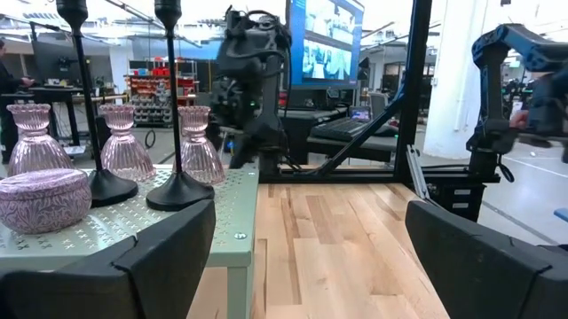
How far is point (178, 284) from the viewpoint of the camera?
8.0cm

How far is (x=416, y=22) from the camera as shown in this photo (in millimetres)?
655

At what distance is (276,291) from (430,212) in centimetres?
29.7

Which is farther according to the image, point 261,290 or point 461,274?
point 261,290

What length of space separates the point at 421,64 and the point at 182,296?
2.450 ft

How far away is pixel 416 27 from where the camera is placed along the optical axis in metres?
0.66

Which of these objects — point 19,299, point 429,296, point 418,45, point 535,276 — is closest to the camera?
point 19,299

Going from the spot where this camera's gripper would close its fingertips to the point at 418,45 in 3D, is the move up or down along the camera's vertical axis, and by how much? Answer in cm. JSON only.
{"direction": "up", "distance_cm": 29.3}

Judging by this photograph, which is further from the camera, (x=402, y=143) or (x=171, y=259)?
(x=402, y=143)

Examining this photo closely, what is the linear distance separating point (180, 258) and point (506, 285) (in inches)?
3.20

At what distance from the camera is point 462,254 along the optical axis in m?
0.08

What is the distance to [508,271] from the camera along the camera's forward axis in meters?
0.06

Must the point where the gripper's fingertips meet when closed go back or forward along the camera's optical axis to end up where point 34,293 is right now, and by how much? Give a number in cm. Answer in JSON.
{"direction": "back", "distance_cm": 7.0}

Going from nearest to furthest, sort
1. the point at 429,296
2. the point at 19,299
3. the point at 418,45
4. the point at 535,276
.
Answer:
1. the point at 19,299
2. the point at 535,276
3. the point at 429,296
4. the point at 418,45

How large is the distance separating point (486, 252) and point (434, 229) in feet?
0.07

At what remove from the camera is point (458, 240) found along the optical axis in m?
0.08

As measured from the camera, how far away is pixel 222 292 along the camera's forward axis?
34.5cm

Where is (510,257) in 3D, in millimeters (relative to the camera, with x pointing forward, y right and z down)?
(64, 50, 21)

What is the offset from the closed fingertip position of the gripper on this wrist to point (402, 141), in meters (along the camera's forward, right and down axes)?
(0.626, 0.288, -0.073)

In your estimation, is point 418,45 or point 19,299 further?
point 418,45

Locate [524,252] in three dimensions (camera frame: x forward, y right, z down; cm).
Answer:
(6.6, 5.5, 2.1)

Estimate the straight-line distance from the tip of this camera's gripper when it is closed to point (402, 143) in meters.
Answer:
0.69

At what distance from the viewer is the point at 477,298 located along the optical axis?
73 mm

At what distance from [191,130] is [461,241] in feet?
1.27

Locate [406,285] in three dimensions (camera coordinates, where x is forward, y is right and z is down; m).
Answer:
(0.362, 0.152, 0.157)

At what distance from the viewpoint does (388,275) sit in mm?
380

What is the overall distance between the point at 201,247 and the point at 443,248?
75 mm
